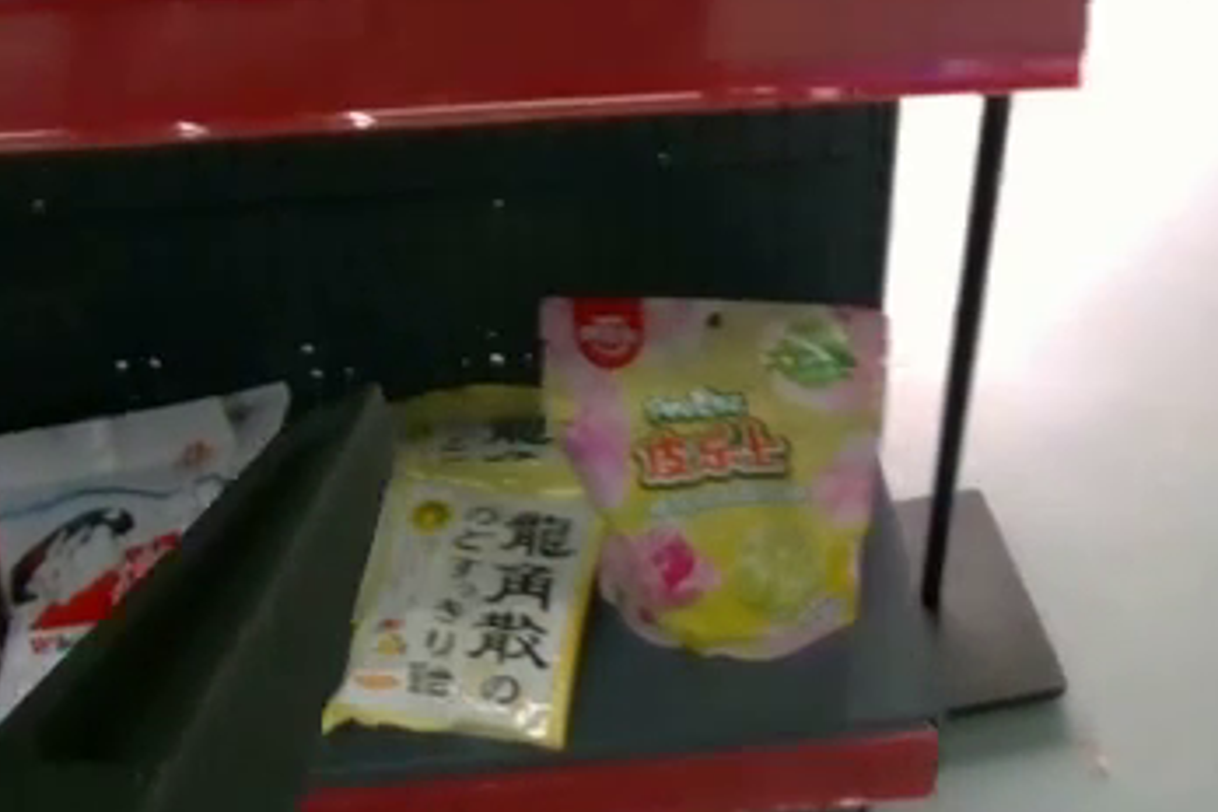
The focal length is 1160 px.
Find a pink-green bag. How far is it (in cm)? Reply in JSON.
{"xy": [715, 467], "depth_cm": 58.6}
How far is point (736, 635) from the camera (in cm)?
64.0
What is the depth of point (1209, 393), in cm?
157.5
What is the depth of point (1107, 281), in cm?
172.6
